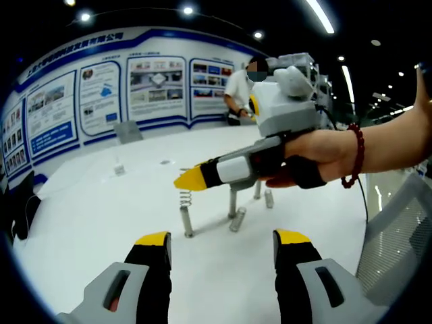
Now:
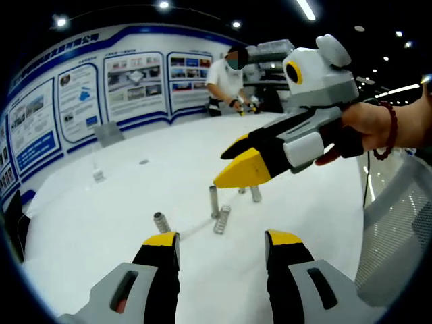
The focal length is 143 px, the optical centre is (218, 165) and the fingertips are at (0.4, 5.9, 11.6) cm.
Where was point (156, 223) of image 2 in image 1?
[182, 214]
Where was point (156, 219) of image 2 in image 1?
[182, 210]
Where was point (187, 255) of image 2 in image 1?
[202, 250]
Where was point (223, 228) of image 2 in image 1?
[238, 227]
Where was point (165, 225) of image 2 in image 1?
[188, 218]
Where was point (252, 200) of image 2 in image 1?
[266, 205]
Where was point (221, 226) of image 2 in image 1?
[236, 225]
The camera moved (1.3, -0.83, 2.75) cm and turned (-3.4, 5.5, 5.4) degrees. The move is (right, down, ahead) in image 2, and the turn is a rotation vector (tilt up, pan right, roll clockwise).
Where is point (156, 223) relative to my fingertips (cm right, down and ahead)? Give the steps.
Match in image 1: (182, 214)
Lens distortion: too large to triangulate
Estimated depth ~ 15.3 cm
Right of the camera ~ -7.7 cm
Down from the camera ~ 7.1 cm
Offset = (right, down, depth) - fingertips = (-7.7, 7.1, 15.3) - (0.4, 5.9, 11.6) = (-8.1, 1.2, 3.7) cm
Would closing now pinch that exact spot? no
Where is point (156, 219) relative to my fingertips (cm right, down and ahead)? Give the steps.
Match in image 1: (182, 210)
Lens distortion: too large to triangulate
Estimated depth ~ 15.0 cm
Right of the camera ~ -7.4 cm
Down from the camera ~ 6.4 cm
Offset = (right, down, depth) - fingertips = (-7.4, 6.4, 15.0) - (0.4, 5.9, 11.6) = (-7.8, 0.5, 3.4) cm
Would closing now pinch that exact spot? no
